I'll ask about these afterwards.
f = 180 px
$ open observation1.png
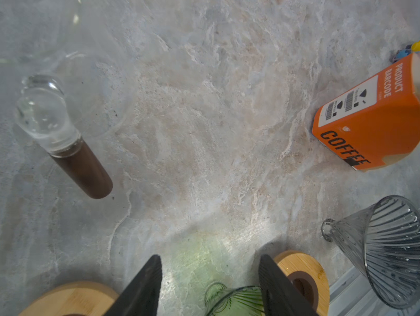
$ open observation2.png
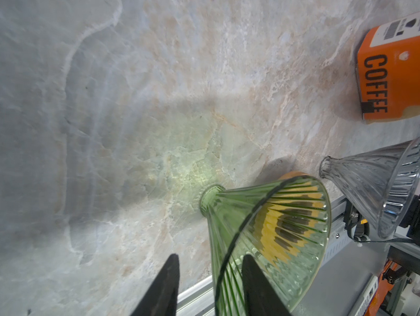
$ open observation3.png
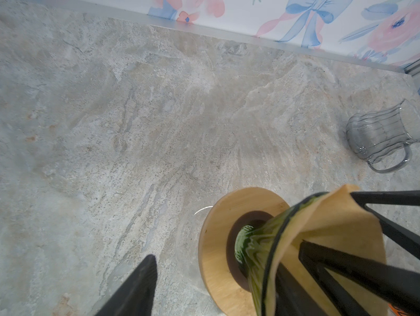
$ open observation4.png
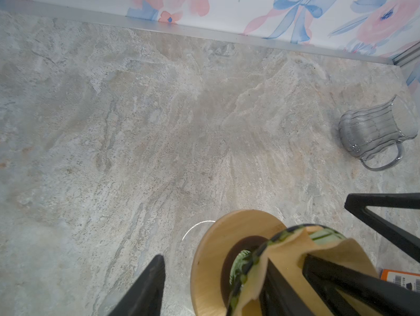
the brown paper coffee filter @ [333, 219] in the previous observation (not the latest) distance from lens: 4.3 inches
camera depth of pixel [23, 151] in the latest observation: 8.4 inches
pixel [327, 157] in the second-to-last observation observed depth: 14.5 inches
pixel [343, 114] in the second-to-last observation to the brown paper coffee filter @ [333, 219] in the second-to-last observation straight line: 16.2 inches
